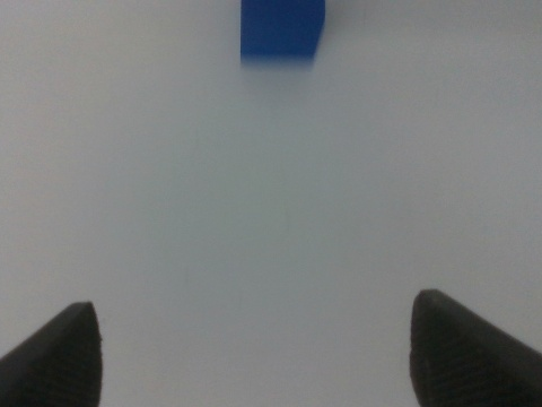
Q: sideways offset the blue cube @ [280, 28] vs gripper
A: Right by 2 centimetres.
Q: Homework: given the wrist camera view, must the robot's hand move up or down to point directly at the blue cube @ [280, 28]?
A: Up.
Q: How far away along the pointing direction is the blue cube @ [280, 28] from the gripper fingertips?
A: 23 centimetres.
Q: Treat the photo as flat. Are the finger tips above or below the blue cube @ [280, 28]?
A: Below.
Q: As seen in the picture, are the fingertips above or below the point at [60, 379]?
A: Above.
